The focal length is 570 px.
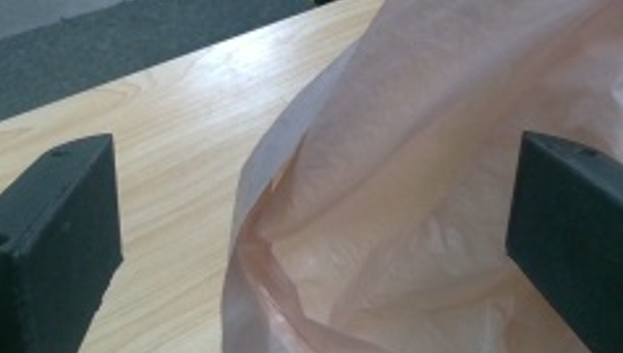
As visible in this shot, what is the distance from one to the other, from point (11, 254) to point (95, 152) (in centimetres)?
2.7

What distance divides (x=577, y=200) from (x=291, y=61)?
0.387 m

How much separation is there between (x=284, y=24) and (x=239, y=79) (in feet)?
0.280

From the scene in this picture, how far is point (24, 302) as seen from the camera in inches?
2.50

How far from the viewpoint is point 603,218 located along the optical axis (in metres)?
0.080

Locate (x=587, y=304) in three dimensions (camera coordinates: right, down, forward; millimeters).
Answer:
(38, 17, 83)

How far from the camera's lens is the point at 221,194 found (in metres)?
0.355

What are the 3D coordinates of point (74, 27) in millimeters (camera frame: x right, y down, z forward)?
(-607, -382, 1380)

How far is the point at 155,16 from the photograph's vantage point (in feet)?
4.764

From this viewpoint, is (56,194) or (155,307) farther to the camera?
(155,307)

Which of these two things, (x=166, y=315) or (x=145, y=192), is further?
(x=145, y=192)

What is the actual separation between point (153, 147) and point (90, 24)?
1181mm

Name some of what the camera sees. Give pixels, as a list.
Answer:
- pink bag (537, 84)

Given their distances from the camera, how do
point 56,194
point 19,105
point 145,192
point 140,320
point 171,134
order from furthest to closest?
point 19,105
point 171,134
point 145,192
point 140,320
point 56,194

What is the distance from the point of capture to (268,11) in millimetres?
1541

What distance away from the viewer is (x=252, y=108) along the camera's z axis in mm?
412

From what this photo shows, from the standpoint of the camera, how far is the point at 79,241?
0.079 meters

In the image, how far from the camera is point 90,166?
8.2 centimetres
